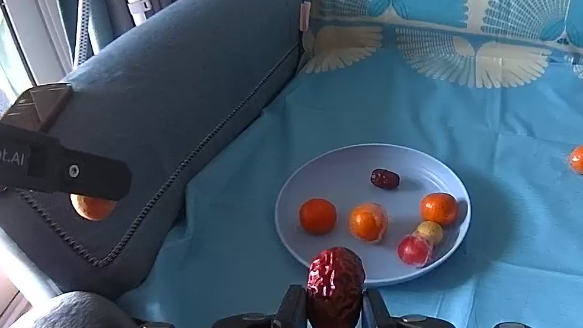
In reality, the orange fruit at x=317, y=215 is four centimetres wide.
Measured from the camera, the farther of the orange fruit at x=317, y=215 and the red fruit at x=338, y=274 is the orange fruit.
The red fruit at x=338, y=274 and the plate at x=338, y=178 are thirty-seven centimetres apart.
